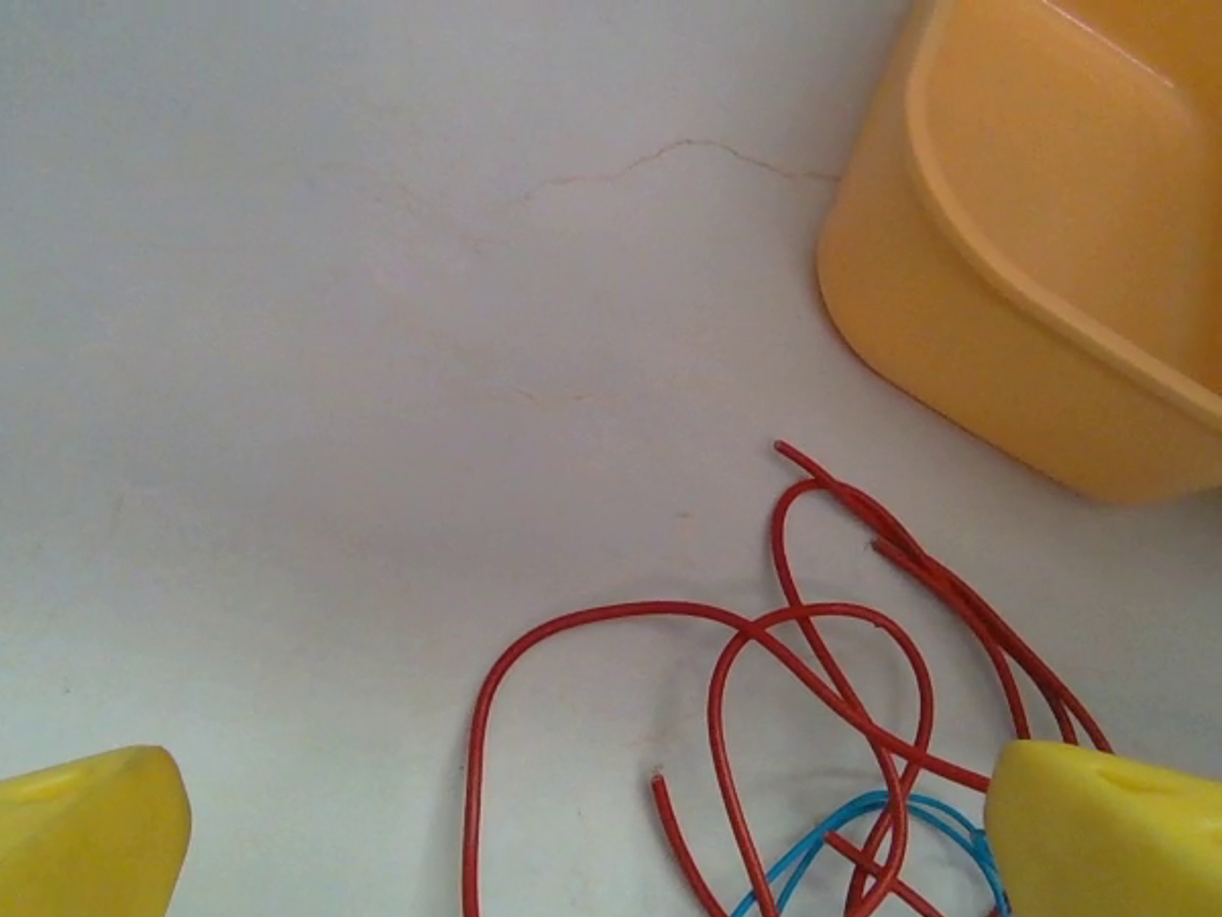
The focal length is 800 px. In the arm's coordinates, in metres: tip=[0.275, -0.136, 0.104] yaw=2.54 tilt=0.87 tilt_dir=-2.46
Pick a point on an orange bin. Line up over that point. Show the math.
Orange bin: at (1080, 243)
Going straight down, the gripper lands at: (455, 797)
Offset right in the image ≈ 0.220 m
Offset up in the image ≈ 0.186 m
Image right, in the arm's axes = (cos(yaw), sin(yaw)) = (cos(2.54), sin(2.54)) = (-0.824, 0.566)
Image up, in the arm's axes = (-sin(yaw), cos(yaw)) = (-0.566, -0.824)
Move = offset right × image right + offset up × image up = 0.220 × (-0.824, 0.566) + 0.186 × (-0.566, -0.824) = (-0.287, -0.029) m
Goal = tip + move = (0.275, -0.136) + (-0.287, -0.029) = (-0.012, -0.165) m
Distance to move = √((-0.287)² + (-0.029)²) = 0.288 m
Lined up to begin with (within 0.02 m)? 0.288 ≥ 0.02, so no
